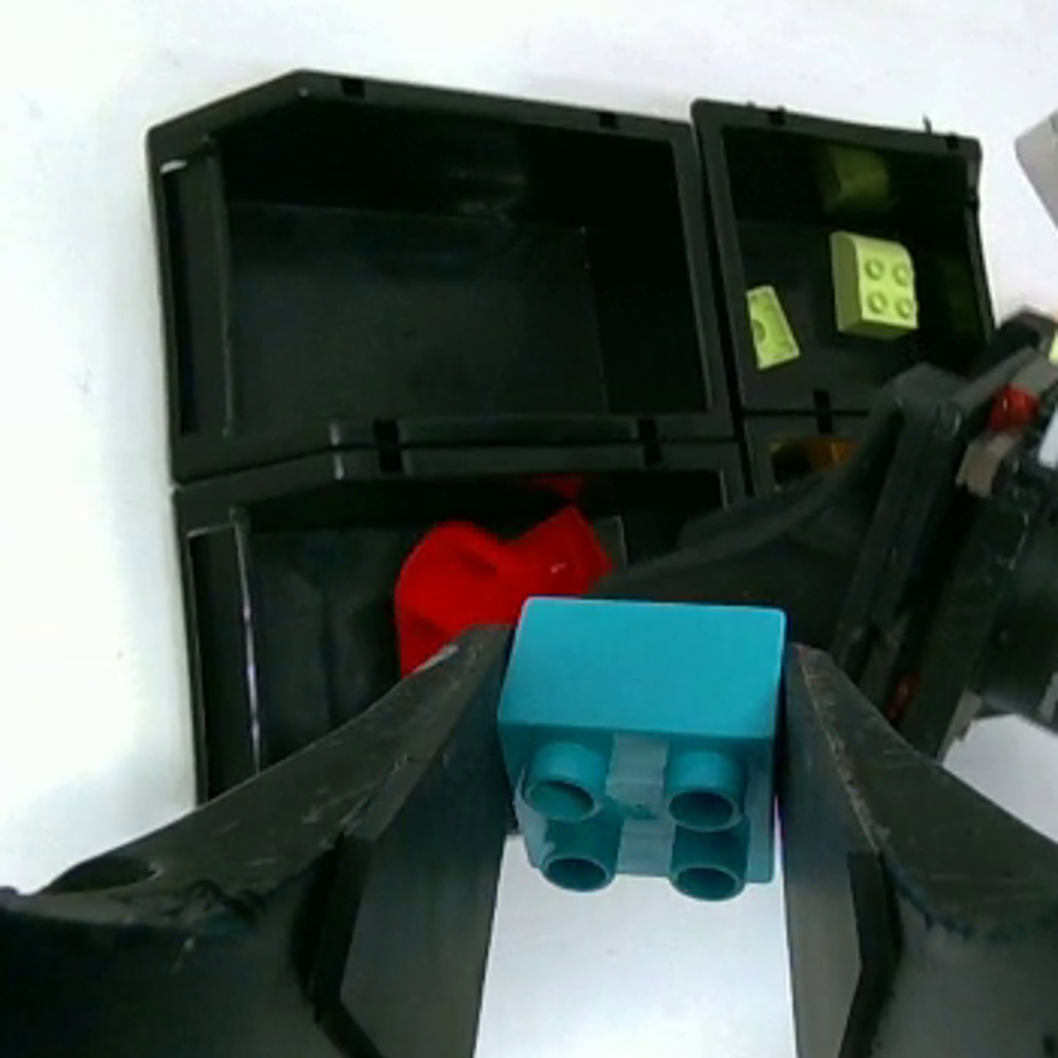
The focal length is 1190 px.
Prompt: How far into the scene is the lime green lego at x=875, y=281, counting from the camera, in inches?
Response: It's 21.1 in away.

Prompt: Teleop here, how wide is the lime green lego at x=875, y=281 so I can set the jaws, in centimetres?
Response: It's about 3.7 cm across.

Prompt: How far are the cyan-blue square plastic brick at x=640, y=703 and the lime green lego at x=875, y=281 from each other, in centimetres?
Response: Roughly 43.2 cm in a straight line.

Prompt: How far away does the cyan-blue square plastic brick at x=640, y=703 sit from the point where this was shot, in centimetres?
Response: Around 13.4 cm.

